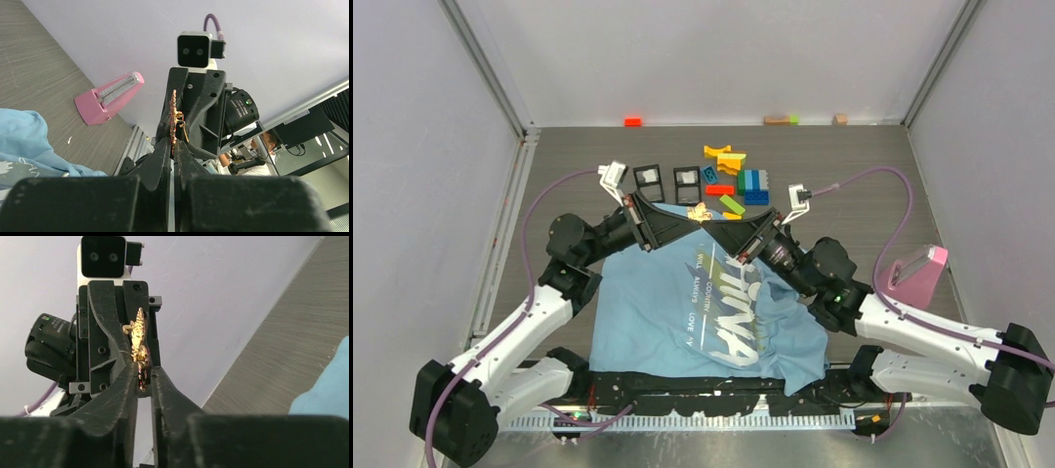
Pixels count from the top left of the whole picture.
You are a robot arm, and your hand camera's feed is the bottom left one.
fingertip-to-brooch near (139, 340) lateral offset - left by 0.3 cm
